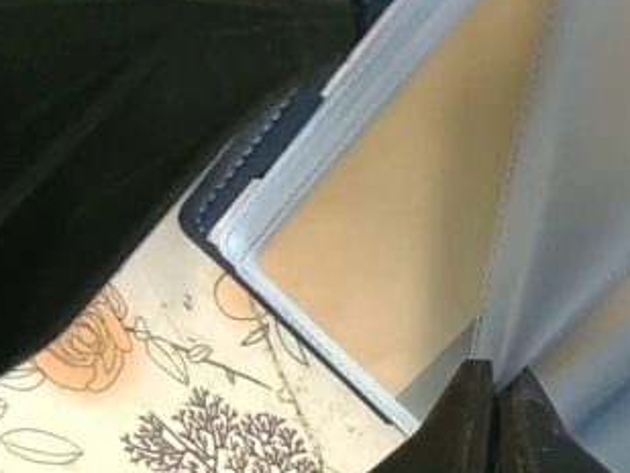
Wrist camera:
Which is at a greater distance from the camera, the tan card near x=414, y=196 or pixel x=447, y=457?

That would be the tan card near x=414, y=196.

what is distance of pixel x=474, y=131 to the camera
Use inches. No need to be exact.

About 6 in.

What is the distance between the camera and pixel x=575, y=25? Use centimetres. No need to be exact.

Roughly 14 cm from the viewpoint.

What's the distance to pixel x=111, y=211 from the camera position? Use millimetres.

The depth is 142 mm.

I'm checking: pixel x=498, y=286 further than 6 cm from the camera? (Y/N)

Y

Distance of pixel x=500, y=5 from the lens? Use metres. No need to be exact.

Close to 0.14 m.

